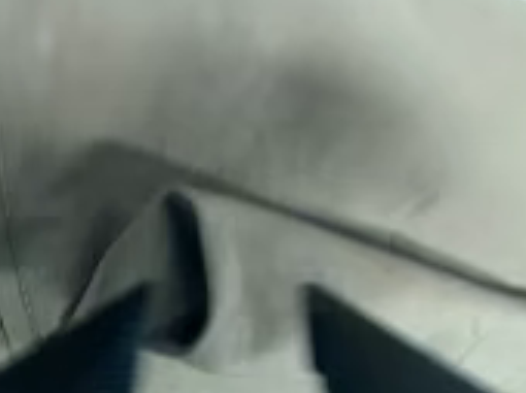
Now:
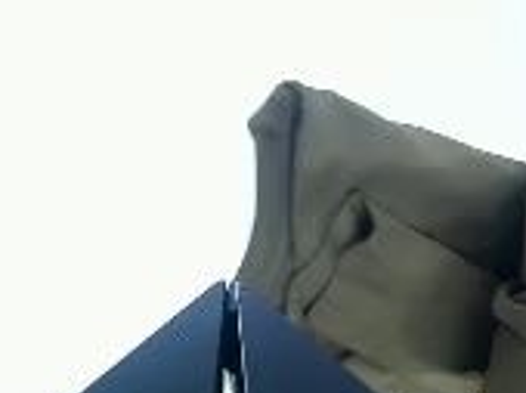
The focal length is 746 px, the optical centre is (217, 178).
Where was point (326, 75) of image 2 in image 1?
out of view
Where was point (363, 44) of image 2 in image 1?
out of view
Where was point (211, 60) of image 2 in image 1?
out of view
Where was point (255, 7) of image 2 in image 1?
out of view
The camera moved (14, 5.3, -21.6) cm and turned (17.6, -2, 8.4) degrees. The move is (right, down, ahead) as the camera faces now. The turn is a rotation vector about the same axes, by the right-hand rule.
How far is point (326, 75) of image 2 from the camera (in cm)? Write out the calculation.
In image 1: out of view, so can't triangulate
Estimated depth ≈ 49.1 cm
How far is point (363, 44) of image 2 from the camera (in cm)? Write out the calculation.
In image 1: out of view, so can't triangulate
Estimated depth ≈ 50.1 cm
